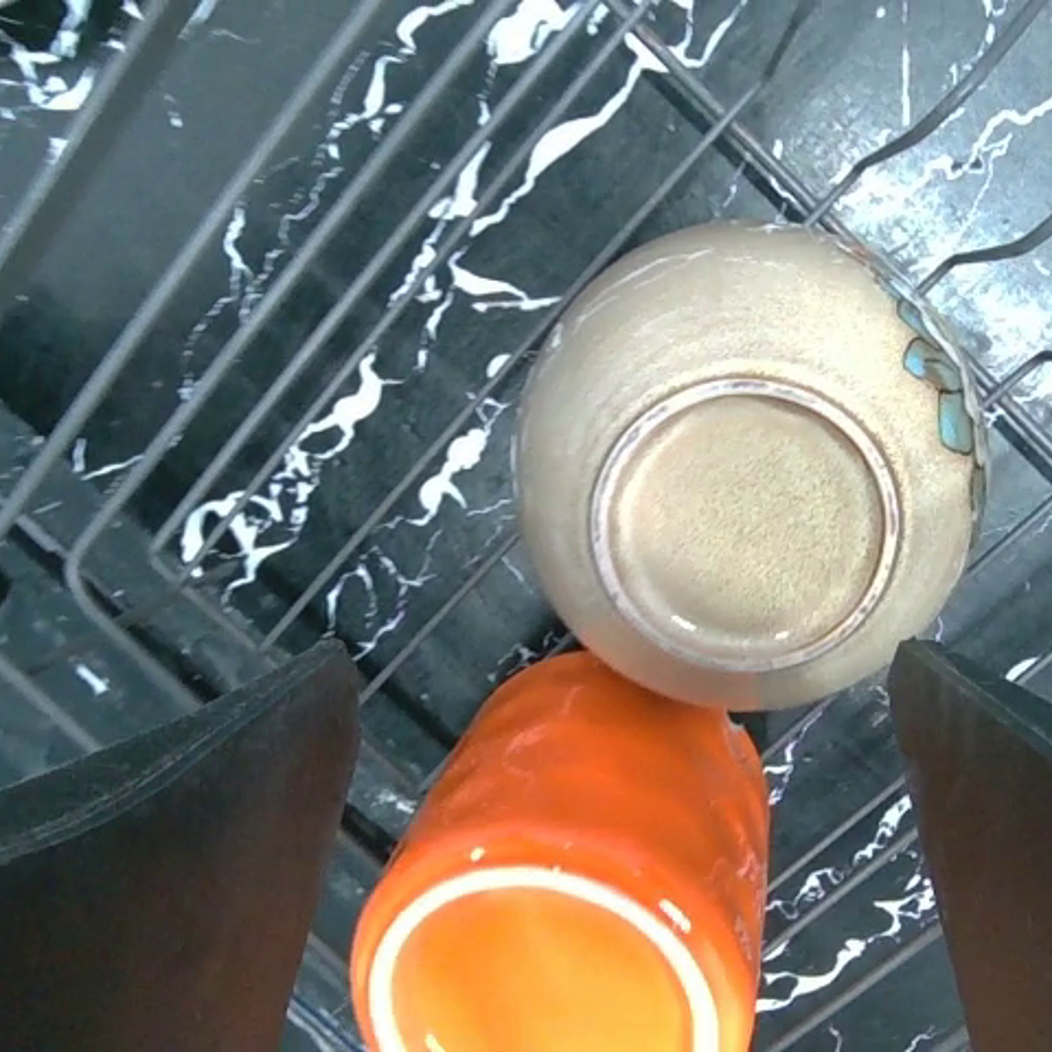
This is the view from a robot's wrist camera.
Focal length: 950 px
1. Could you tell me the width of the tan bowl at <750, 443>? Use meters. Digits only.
0.098
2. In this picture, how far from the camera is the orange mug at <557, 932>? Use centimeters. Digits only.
18.1
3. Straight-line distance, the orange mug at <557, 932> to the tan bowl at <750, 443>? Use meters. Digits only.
0.099
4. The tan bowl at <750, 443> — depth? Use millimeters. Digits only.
175
